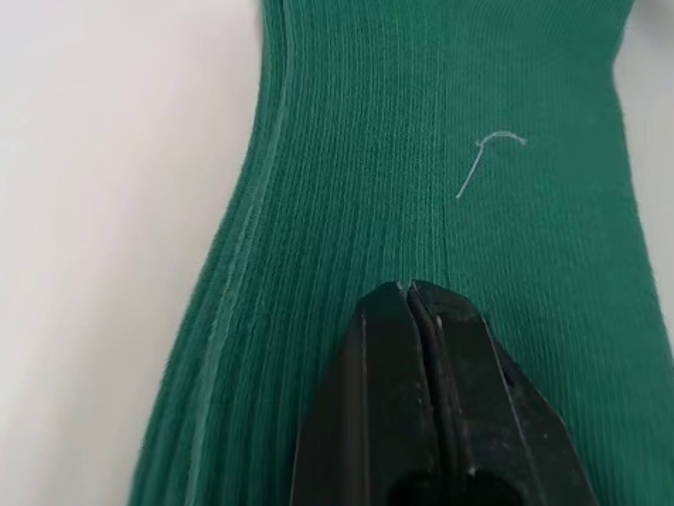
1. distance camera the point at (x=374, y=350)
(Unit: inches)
around 2.7 inches
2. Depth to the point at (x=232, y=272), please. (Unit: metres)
around 0.093 metres
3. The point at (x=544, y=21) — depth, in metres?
around 0.139 metres
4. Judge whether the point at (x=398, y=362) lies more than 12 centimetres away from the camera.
no
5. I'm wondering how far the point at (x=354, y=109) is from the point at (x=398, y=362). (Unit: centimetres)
around 6.6 centimetres
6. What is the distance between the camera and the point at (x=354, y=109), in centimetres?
around 11.7 centimetres
